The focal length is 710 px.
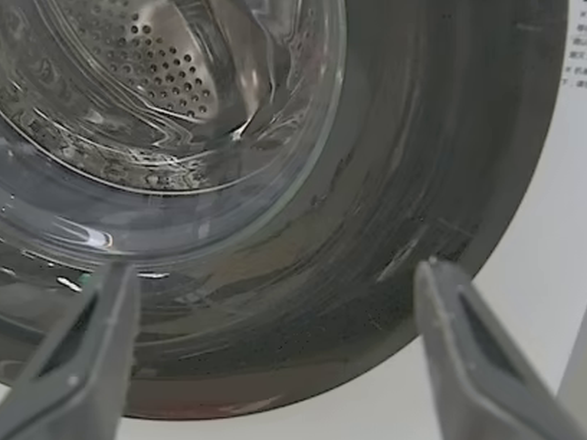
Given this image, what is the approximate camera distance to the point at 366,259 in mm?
394

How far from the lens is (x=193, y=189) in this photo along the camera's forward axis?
0.460 m

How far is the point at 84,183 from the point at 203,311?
12.4 cm

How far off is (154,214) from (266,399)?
139 mm

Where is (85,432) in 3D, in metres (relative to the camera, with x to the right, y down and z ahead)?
(-0.027, 0.028, 0.091)

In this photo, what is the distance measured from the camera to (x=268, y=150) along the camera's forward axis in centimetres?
43.3

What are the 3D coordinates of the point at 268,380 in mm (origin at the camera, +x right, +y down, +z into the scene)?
(-17, 100, 441)

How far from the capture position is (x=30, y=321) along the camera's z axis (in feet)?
1.523

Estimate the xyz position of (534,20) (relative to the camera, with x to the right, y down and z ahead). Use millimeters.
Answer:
(101, -84, 306)

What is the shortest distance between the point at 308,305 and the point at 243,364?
0.202 ft

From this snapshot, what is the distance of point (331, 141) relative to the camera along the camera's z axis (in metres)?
0.388

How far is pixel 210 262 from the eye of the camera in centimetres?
44.2

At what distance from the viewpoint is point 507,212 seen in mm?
352

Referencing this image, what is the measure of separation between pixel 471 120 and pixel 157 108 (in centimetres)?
20.9

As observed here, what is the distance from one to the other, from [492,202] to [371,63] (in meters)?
0.090

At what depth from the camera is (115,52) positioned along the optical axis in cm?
44.4

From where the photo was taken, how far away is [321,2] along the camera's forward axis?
14.67 inches
